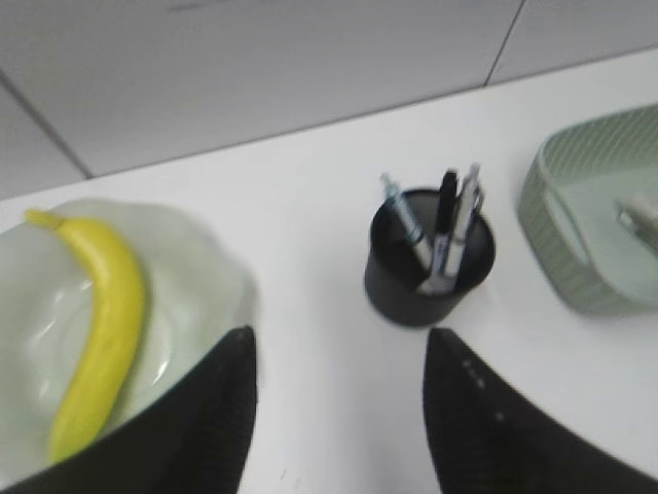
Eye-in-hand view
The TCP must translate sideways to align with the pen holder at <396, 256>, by 1.9in right.
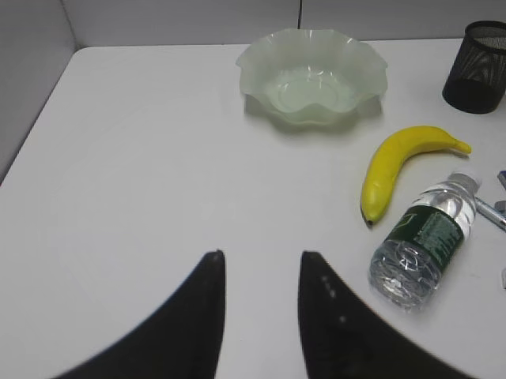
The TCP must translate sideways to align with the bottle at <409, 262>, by 5.3in right.
